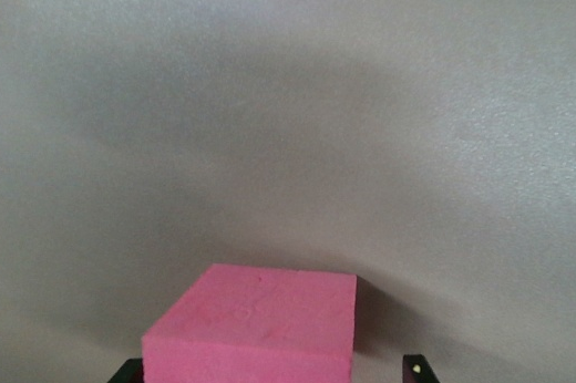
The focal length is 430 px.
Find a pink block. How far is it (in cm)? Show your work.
Position in the image: (248, 359)
Endpoints: (144, 366), (350, 366)
Apparent span = 350 - 144 = 206 px
Actual span ~ 5.5 cm
Distance = focal length * actual span / apparent span = 430 * 5.5 / 206 = 11.5 cm
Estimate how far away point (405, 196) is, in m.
0.16
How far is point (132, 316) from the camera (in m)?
0.18
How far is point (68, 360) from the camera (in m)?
0.19
